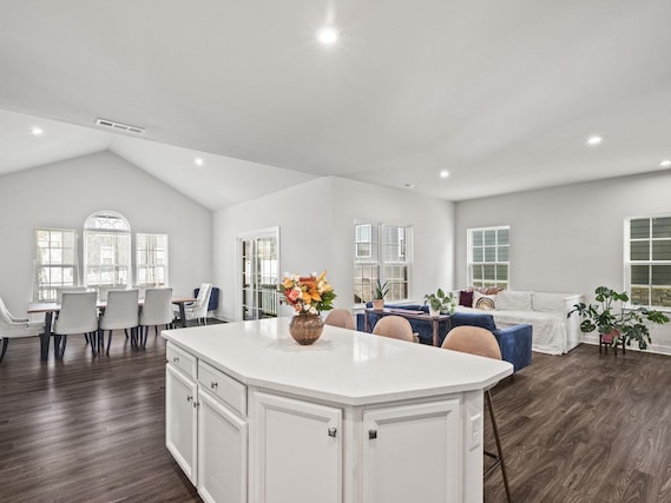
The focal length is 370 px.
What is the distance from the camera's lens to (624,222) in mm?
5772

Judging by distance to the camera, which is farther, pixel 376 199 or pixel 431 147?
pixel 376 199

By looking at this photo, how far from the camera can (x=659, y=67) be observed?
2.64 m

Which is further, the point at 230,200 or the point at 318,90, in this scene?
the point at 230,200

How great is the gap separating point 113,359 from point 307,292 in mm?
4360

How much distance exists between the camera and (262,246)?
7.49 meters

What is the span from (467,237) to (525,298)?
1866mm

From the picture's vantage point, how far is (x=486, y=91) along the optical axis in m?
2.96

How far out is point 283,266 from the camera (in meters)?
6.55

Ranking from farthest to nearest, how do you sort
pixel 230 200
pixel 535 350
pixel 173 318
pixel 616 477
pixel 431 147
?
pixel 230 200, pixel 173 318, pixel 535 350, pixel 431 147, pixel 616 477

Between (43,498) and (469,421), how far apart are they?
95.4 inches

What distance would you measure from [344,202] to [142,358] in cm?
374

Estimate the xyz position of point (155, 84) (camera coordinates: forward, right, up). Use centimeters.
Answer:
(276, -135, 126)

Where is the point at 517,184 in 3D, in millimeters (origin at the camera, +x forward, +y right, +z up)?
(6324, 3111, 1151)

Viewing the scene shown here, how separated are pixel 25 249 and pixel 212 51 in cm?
710

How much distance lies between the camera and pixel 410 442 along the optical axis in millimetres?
1442

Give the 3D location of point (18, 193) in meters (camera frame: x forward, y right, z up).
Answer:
(6.97, -6.03, 1.10)

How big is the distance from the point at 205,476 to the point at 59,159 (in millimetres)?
7723

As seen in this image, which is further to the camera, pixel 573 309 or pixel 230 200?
pixel 230 200

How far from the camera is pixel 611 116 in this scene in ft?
11.5

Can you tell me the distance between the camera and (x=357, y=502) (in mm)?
1392

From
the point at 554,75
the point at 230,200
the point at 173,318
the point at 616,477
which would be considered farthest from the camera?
the point at 230,200

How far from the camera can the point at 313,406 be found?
144cm
